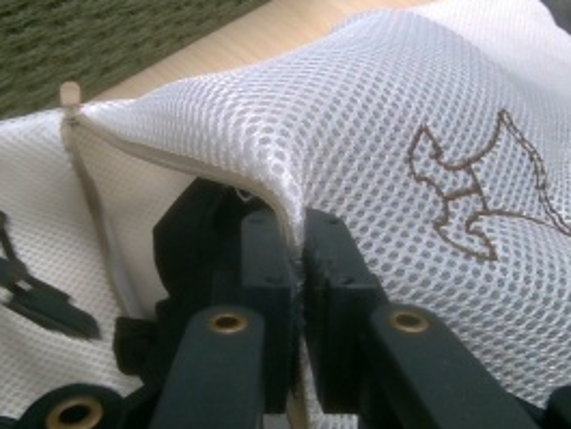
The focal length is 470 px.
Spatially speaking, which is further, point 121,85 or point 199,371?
point 121,85

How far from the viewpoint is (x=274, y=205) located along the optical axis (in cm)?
10.2

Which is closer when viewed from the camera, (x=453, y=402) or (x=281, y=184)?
(x=453, y=402)

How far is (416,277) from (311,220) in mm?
47

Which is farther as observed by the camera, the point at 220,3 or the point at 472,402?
the point at 220,3

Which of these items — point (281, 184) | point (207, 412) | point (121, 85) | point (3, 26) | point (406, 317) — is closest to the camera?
point (207, 412)

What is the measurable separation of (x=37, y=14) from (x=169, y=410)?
0.284 meters

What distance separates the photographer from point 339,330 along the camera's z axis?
77 mm

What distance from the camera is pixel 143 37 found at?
0.331m

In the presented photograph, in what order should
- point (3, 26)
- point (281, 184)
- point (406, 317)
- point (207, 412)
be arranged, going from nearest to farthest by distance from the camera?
point (207, 412) → point (406, 317) → point (281, 184) → point (3, 26)

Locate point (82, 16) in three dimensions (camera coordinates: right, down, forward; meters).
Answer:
(-0.128, -0.125, 0.284)

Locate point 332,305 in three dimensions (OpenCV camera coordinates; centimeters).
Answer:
(0.7, 1.4, 7.6)

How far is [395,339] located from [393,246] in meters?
0.071

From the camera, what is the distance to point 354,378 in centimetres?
7.8

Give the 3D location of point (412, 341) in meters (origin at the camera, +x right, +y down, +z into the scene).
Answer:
(0.017, 0.018, 0.066)

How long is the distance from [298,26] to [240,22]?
0.164ft

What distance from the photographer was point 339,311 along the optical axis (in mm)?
76

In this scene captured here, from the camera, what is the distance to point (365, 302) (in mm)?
76

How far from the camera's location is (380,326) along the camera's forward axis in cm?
6.9

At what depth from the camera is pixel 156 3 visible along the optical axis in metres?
0.321

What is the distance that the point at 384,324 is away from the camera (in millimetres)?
70

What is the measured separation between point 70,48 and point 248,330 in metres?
0.291
